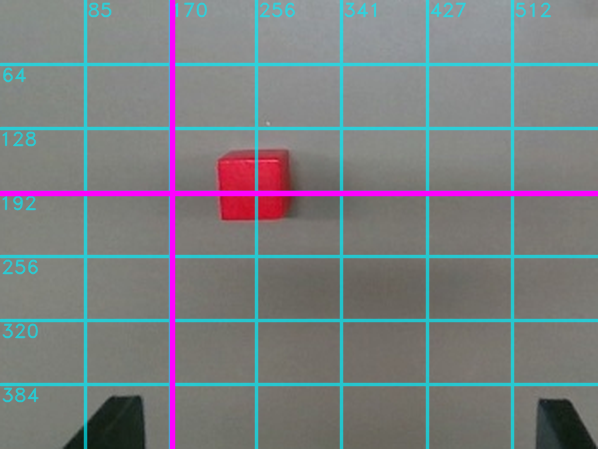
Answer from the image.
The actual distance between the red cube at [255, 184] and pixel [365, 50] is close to 0.141m.
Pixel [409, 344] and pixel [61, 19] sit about 0.402m from each other.
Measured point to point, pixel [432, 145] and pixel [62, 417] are 0.414m apart.
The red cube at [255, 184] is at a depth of 0.521m.
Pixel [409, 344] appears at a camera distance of 0.594m.
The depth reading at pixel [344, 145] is 0.555m.
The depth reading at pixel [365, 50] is 0.533m.
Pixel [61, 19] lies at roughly 0.557m from the camera.
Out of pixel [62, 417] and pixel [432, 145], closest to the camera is pixel [432, 145].
